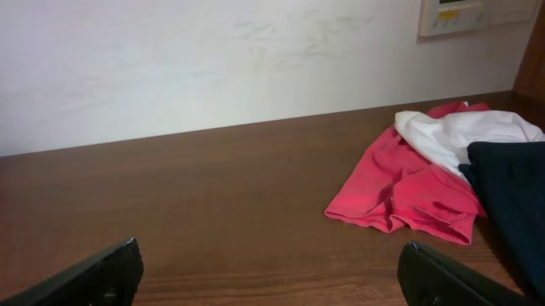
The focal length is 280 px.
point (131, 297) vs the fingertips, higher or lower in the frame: lower
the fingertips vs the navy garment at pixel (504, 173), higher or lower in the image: lower
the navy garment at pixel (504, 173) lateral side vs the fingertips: right
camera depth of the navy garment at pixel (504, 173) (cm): 34
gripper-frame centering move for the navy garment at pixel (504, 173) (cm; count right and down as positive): [29, 9]
